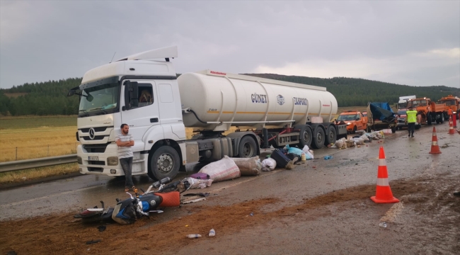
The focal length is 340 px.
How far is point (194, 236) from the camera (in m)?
4.410
